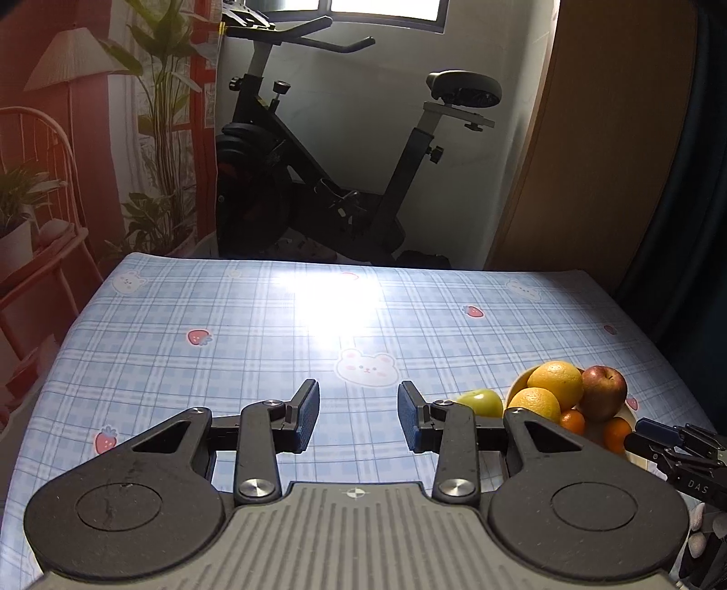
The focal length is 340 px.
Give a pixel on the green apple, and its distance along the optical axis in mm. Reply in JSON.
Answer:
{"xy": [481, 401], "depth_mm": 269}

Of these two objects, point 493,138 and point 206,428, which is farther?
point 493,138

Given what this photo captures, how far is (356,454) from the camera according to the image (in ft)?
0.868

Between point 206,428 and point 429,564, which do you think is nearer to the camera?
point 429,564

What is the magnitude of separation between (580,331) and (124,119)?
1.016m

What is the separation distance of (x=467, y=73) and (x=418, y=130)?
242 millimetres

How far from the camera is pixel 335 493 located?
59 mm

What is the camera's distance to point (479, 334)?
0.405m

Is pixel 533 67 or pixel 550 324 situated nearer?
pixel 550 324

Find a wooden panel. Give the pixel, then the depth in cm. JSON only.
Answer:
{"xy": [590, 159], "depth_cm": 47.2}

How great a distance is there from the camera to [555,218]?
0.564 metres

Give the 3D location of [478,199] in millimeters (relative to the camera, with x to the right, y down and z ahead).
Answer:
(458, -397, 1155)

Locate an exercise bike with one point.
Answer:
[317, 181]

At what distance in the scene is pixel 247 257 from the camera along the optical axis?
1232mm

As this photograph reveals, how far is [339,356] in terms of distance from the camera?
13.75 inches

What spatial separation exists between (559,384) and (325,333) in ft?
0.831

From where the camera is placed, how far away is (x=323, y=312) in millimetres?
401

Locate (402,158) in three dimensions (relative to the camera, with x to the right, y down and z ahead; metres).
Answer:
(0.135, -0.420, 0.889)

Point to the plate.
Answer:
(522, 381)

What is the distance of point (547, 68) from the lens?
410 millimetres

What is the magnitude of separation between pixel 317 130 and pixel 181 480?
1.338 meters
